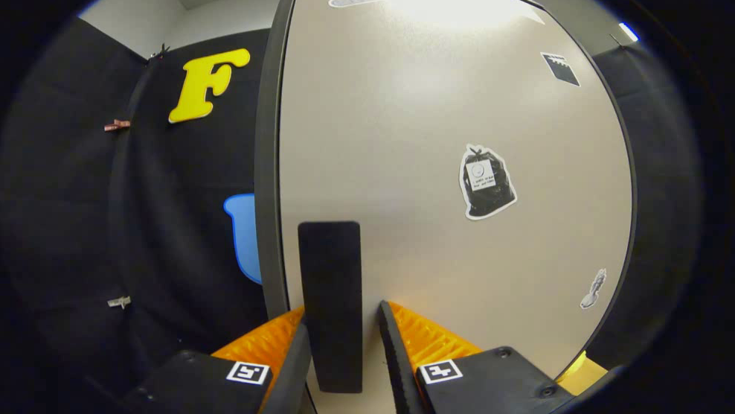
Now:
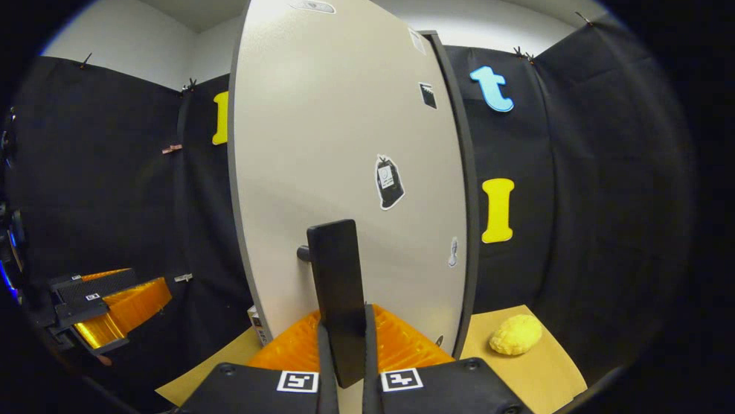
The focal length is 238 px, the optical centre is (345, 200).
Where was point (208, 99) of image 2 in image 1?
[177, 67]
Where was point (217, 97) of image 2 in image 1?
[189, 65]
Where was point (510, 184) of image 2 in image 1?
hidden
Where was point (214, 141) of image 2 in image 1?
[171, 118]
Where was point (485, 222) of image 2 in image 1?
hidden
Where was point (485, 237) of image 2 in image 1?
hidden
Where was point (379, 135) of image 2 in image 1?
moved
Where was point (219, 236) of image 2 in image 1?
[163, 250]
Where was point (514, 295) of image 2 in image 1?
hidden
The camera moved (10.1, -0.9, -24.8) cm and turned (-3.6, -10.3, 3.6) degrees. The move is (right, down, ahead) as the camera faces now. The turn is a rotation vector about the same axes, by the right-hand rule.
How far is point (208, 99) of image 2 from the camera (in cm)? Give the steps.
Same point in image 1: (177, 67)
Lens distortion: too large to triangulate
Depth ~ 83.1 cm
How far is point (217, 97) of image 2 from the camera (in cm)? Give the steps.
Same point in image 1: (189, 65)
Lens distortion: too large to triangulate
Depth ~ 83.0 cm
